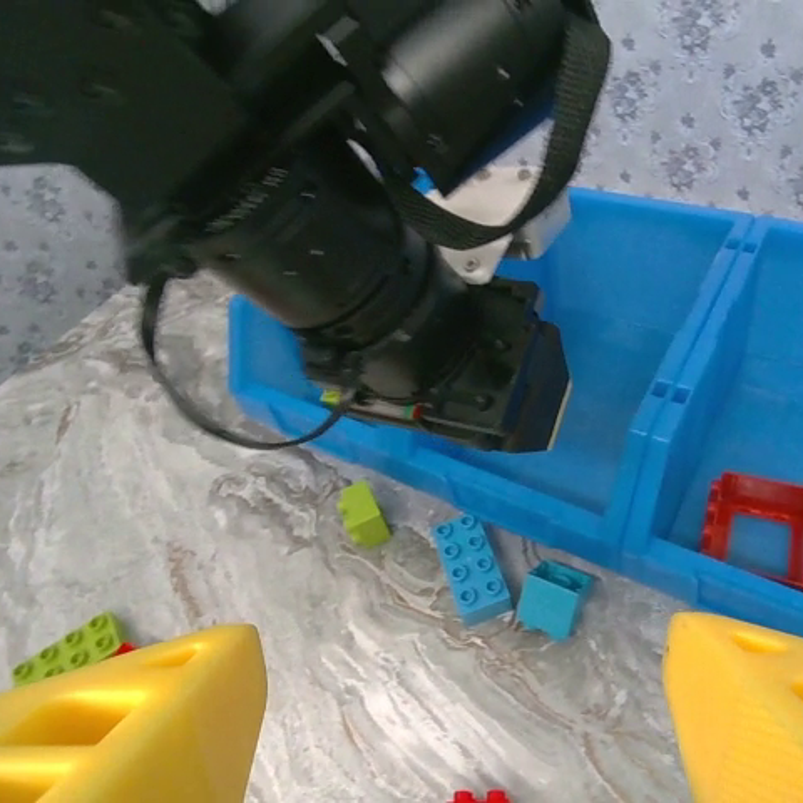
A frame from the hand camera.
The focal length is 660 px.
the light-blue lego at [465, 556] est. width	1.2 in.
the light-blue lego at [465, 556] tip-to-tip length	2.5 in.
camera depth of the green brick at [365, 526]	16.5 in.
